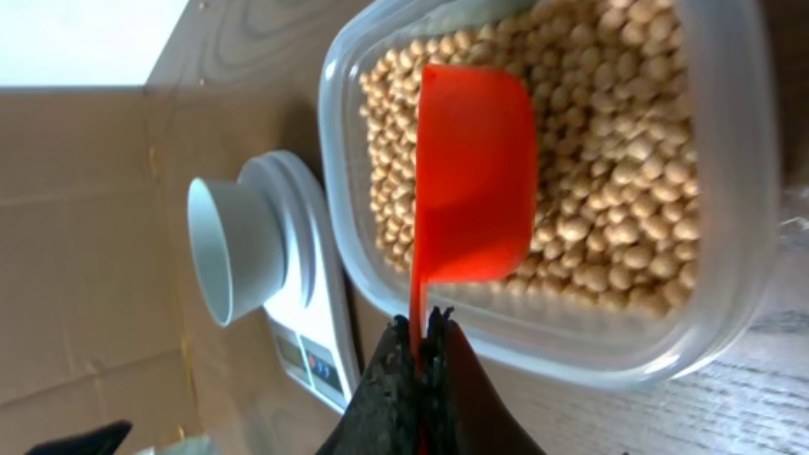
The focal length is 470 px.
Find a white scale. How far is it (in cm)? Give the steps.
Pixel: (306, 309)
Endpoints: (275, 151), (325, 402)
Span in the image = √((325 − 275)² + (402 − 151)²) = 256 px
Actual span ≈ 22.1 cm
Distance = focal length × actual span ÷ span in the image = 470 × 22.1 ÷ 256 = 40.6 cm
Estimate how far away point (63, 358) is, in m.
0.941
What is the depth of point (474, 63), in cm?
15.7
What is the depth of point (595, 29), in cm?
12.5
